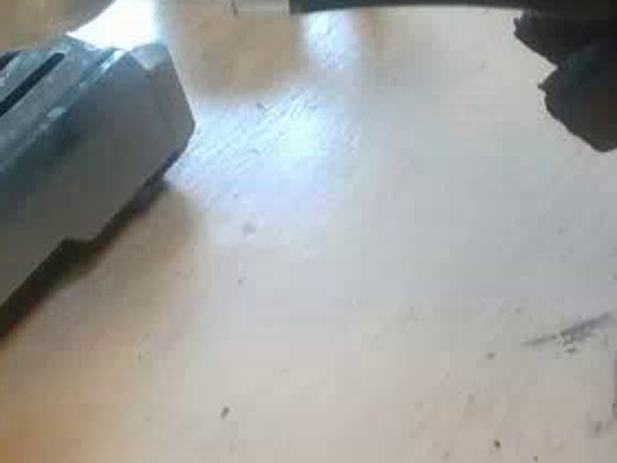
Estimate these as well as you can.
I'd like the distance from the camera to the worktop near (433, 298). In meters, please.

0.464 m

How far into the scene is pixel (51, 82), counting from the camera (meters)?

0.456 m

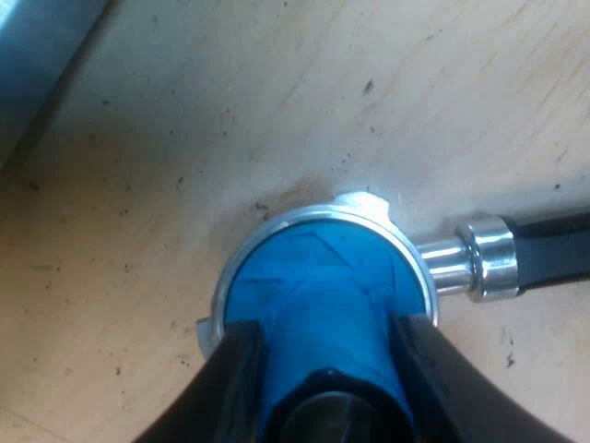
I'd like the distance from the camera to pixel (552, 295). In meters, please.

0.196 m

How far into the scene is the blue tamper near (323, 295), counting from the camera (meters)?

0.123 m

